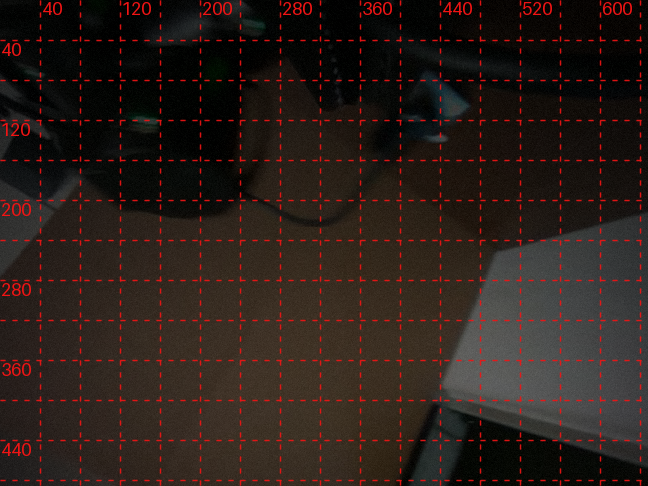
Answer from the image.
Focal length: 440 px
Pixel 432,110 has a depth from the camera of 0.223m.
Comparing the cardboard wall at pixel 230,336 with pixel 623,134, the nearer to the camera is pixel 623,134.
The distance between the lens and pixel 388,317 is 0.922m.
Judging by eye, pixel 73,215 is 0.802m from the camera.
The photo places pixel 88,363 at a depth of 0.763m.
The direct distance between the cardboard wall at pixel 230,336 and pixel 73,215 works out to 0.346m.
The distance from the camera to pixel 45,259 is 0.776m.
